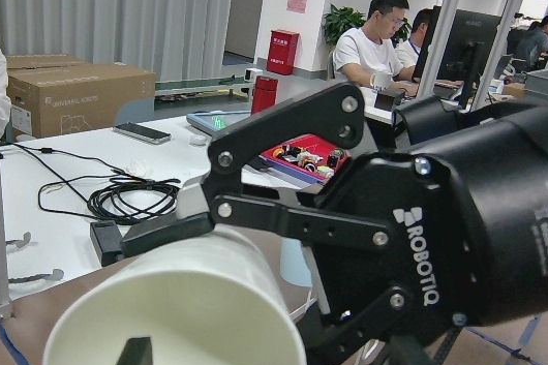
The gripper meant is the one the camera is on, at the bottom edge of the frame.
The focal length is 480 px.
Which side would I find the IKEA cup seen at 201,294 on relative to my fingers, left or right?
left
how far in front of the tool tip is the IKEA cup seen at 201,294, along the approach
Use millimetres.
7 millimetres
